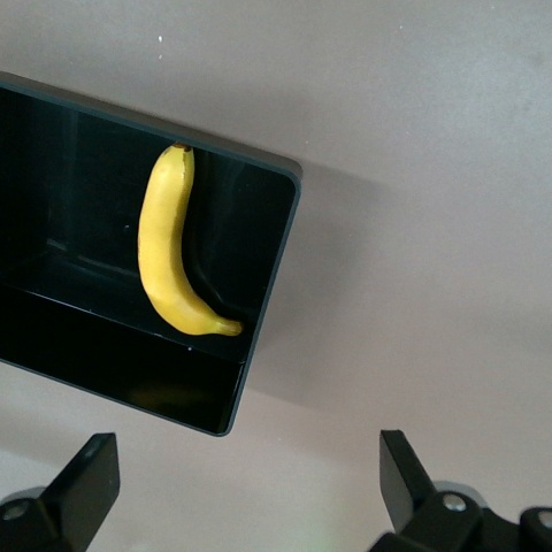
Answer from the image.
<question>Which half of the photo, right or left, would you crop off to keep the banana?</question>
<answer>right</answer>
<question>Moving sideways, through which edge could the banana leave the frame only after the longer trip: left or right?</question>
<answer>right</answer>
